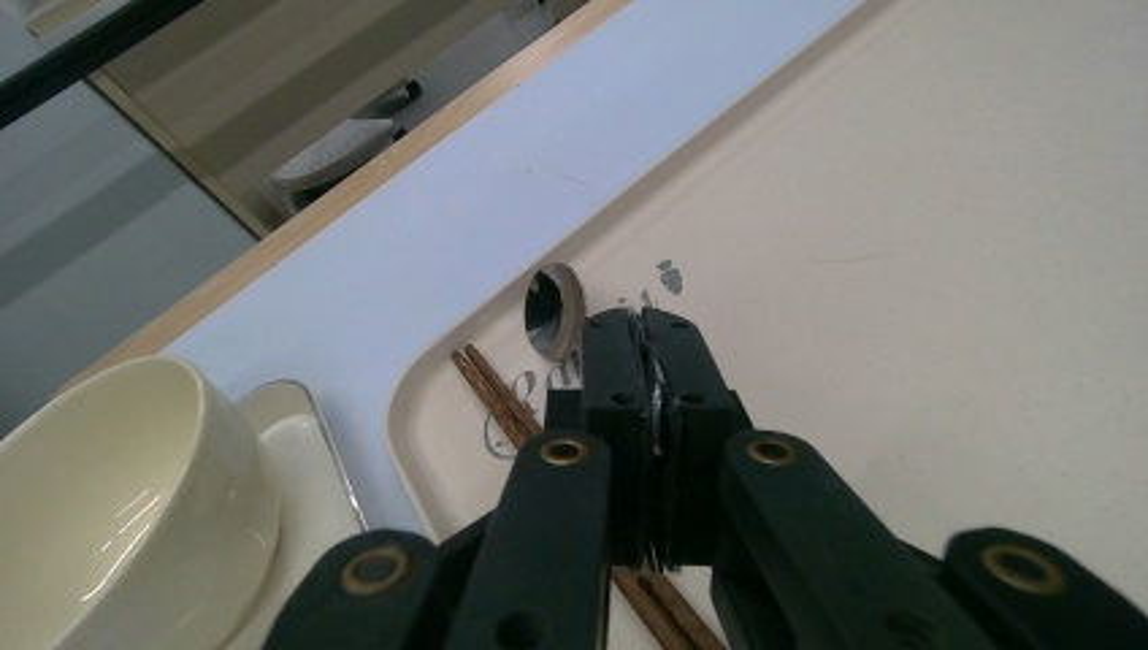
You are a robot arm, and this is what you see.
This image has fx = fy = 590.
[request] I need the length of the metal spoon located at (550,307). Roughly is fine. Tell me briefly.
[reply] Roughly 4 cm.
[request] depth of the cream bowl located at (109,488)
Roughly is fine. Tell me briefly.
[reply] 23 cm.
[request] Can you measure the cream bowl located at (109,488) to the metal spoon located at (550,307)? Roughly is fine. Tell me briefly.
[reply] Around 19 cm, point to point.
